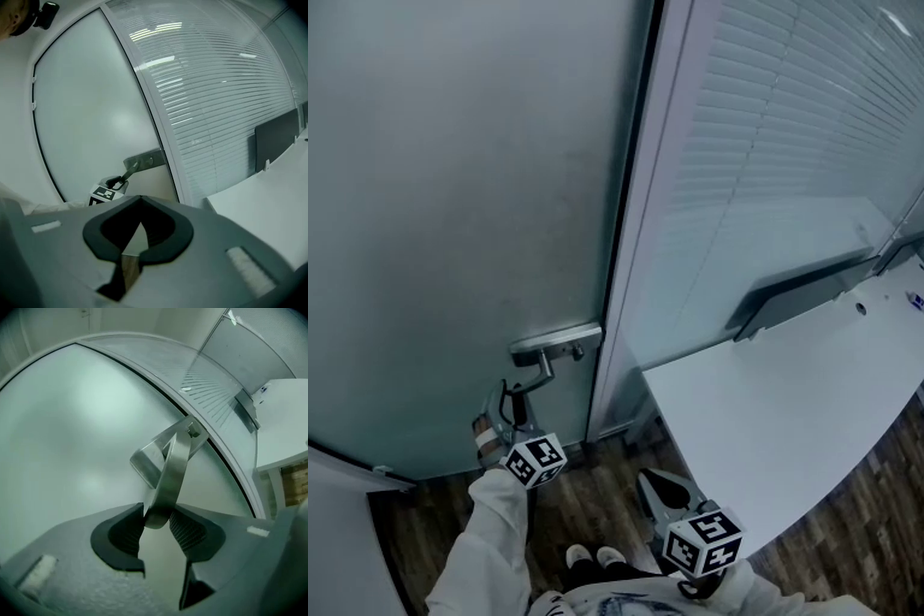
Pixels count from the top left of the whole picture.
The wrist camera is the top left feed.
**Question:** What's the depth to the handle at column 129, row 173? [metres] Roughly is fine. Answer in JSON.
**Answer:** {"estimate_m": 0.37}

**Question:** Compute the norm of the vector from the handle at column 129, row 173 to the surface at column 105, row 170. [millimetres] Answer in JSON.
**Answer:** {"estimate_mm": 139}

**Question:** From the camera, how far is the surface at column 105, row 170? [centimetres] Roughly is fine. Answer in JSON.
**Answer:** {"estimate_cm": 40}

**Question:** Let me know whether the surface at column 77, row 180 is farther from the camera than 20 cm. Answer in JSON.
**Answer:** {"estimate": true}

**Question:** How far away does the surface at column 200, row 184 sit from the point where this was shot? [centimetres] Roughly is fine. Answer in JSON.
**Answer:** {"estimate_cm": 39}

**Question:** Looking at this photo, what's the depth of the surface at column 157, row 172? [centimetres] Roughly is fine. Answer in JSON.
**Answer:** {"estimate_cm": 40}

